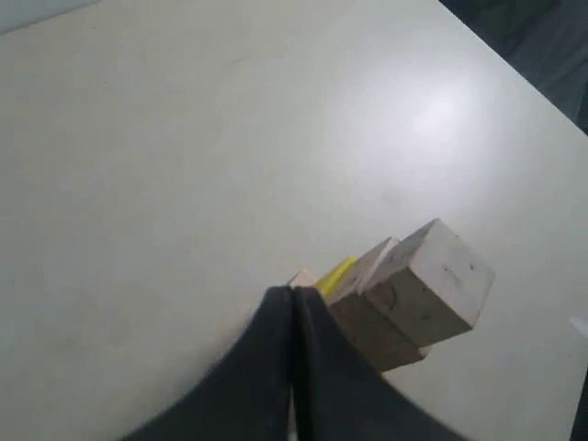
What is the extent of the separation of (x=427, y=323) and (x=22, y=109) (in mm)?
382

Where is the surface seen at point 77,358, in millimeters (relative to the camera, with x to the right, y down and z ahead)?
(-156, 116, 331)

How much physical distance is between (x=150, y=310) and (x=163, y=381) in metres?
0.055

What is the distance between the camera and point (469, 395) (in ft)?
1.487

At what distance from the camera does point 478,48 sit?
0.787 metres

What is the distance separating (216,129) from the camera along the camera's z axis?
1.572ft

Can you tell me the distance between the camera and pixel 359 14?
69.0 cm

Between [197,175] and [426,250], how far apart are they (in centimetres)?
28.4

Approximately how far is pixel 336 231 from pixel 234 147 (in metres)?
0.141

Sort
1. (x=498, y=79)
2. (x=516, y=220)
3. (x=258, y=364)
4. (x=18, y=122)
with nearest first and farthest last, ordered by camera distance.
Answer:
(x=258, y=364) → (x=18, y=122) → (x=516, y=220) → (x=498, y=79)

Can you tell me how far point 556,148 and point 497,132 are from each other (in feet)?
0.417

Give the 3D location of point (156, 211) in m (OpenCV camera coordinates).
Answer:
(-0.123, 0.011, 0.409)

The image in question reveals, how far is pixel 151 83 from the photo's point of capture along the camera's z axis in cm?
47.4

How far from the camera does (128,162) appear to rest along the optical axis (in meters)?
0.420

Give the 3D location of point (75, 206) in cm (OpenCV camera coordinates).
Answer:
(-18.2, 0.6, 38.2)

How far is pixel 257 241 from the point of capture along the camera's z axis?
1.433 ft

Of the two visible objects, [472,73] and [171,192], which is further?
[472,73]

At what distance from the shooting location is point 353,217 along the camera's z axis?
49.9cm

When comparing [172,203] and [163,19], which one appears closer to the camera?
[172,203]

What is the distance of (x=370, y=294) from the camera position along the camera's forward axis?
22.8cm

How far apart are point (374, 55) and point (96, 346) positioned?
1.707 feet

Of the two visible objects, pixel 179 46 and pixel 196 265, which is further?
pixel 179 46

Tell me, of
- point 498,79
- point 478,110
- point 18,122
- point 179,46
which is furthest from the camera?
point 498,79
